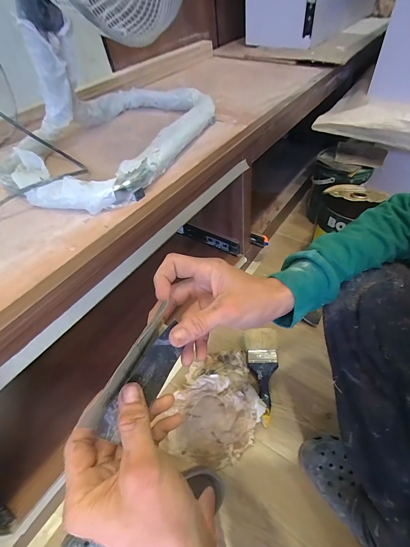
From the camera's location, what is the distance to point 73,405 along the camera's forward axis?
562mm

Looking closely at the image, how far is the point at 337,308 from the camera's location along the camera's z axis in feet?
1.092

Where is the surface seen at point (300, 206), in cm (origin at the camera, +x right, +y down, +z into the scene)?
(36.7, -24.4, 99.6)

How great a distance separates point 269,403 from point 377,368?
306 millimetres

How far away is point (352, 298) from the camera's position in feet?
1.034

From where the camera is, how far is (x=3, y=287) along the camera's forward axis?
31.3cm

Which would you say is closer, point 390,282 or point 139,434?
point 139,434

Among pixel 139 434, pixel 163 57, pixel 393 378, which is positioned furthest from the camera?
pixel 163 57

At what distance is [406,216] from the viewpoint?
0.967 feet

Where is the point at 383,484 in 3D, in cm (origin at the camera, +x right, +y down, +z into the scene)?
(24.5, 29.1, 31.3)

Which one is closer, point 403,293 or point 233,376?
point 403,293

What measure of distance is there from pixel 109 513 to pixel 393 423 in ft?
1.055

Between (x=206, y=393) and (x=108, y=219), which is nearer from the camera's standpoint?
(x=108, y=219)

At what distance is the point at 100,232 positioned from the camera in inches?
14.22

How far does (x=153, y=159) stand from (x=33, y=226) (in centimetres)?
18.6

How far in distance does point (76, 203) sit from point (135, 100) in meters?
0.367

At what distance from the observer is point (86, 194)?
1.209 feet

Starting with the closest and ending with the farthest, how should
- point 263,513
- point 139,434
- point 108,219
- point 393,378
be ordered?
point 139,434 < point 393,378 < point 108,219 < point 263,513

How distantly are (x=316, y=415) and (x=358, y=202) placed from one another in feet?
1.616

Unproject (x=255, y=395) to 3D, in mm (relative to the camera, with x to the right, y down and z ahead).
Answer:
(112, 267, 537)

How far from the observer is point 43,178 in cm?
40.4

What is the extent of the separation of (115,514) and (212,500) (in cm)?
33.9

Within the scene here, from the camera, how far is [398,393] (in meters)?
0.279
